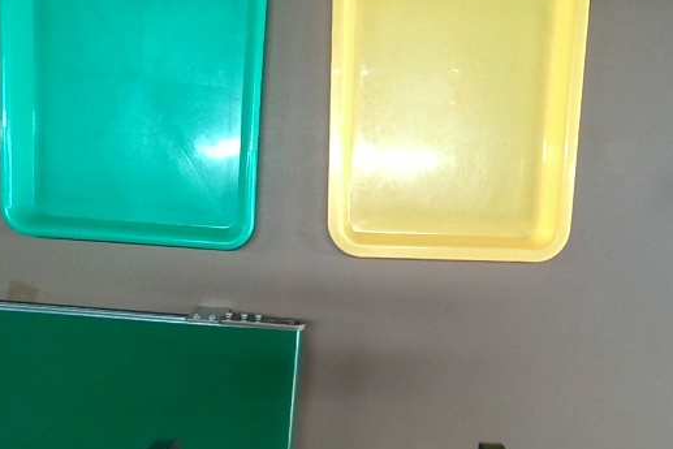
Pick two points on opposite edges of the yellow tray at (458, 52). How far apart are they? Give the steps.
Physical span: about 26.3 cm
Edge pixels: (332, 104), (579, 110)
Span in the image = sqrt((579 - 332)^2 + (110 - 104)^2) = 247 px
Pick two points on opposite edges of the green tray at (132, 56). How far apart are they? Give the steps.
Physical span: about 25.1 cm
Edge pixels: (1, 104), (259, 104)
Span in the image = 259 - 1 = 258 px
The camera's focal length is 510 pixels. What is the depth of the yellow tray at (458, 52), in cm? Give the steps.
Depth = focal length * physical span / span in the image = 510 * 26.3 / 247 = 54.3 cm
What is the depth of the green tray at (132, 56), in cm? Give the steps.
Depth = focal length * physical span / span in the image = 510 * 25.1 / 258 = 49.6 cm
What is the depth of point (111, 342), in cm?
48.3
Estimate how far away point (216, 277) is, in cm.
55.3
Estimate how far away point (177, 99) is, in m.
0.525
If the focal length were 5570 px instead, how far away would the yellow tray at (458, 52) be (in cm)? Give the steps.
Depth = focal length * physical span / span in the image = 5570 * 26.3 / 247 = 593.1 cm
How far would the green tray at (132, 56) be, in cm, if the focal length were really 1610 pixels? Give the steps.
Depth = focal length * physical span / span in the image = 1610 * 25.1 / 258 = 156.6 cm
